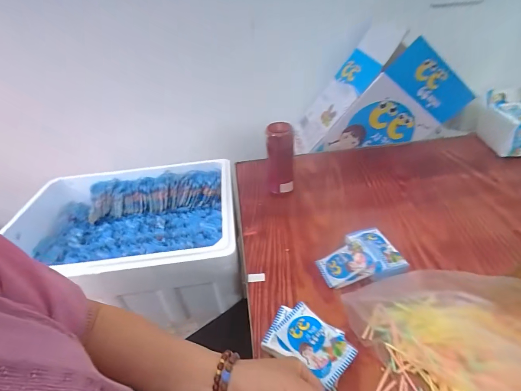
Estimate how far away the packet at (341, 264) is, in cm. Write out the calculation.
Endpoints: (324, 280), (370, 253)
Physical size ≈ 10.1 cm
Size in the image = √((370 - 324)² + (280 - 253)²) = 53 px
Focal length ≈ 270 px
Distance = focal length · physical size / size in the image = 270 · 10.1 / 53 = 51.5 cm
